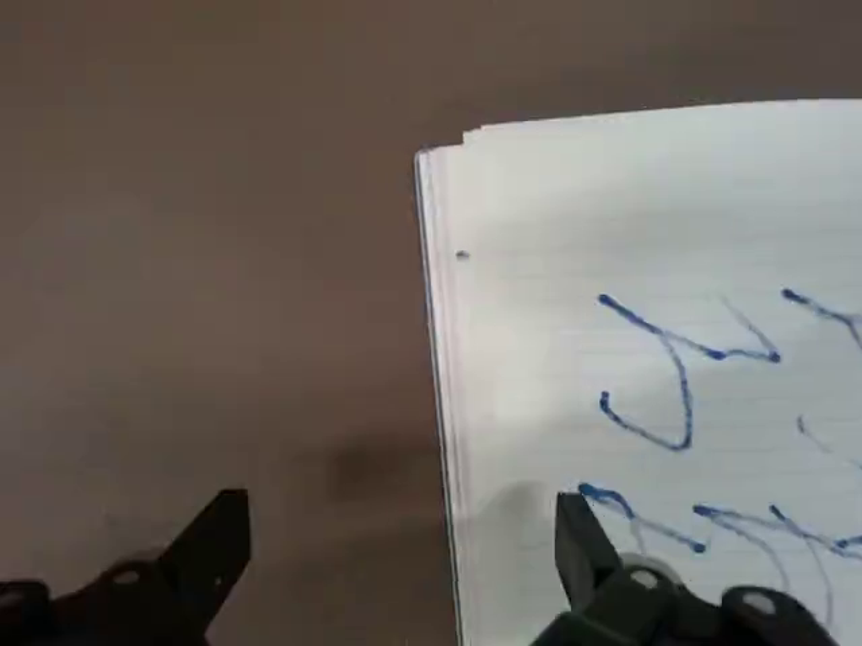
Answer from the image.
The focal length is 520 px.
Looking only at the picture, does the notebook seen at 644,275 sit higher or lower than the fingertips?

higher

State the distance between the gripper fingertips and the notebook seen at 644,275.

9.9 centimetres

